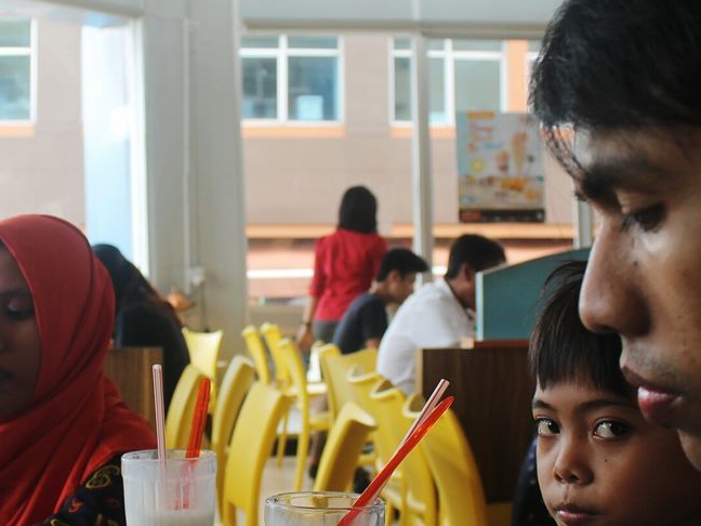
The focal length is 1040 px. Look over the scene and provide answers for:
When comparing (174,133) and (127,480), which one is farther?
(174,133)

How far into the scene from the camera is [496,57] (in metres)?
7.94

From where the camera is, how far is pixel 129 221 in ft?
23.4

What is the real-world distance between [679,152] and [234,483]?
205 cm

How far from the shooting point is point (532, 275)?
3.53m

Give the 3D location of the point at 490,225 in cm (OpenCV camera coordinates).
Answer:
(100, -27, 773)

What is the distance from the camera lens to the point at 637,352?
2.11 feet

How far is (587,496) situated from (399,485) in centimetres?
207

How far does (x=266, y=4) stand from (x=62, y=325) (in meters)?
6.13

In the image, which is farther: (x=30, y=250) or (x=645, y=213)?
(x=30, y=250)

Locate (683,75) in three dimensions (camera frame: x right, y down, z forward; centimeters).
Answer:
(18, -10, 60)

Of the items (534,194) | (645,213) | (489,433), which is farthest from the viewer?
(534,194)

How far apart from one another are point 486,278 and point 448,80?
15.1 ft

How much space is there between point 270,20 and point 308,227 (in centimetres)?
180

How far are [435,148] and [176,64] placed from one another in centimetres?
204

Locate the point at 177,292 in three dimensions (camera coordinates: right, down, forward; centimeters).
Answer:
(-116, 20, 690)

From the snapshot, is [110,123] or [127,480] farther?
[110,123]

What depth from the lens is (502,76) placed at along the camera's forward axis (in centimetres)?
785

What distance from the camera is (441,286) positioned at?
14.5 ft

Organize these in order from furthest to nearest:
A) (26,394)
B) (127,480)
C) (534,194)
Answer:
(534,194) → (26,394) → (127,480)

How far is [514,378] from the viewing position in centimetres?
323

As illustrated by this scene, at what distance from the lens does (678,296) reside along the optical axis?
0.62 m

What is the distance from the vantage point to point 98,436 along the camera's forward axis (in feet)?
4.92
